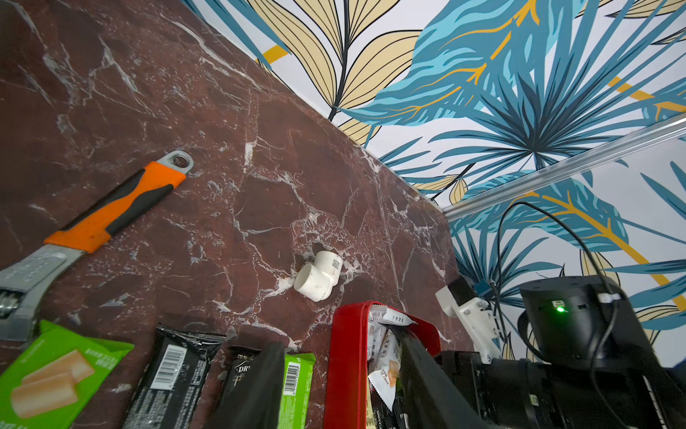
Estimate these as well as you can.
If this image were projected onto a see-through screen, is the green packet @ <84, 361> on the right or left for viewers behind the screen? right
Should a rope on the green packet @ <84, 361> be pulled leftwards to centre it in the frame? no
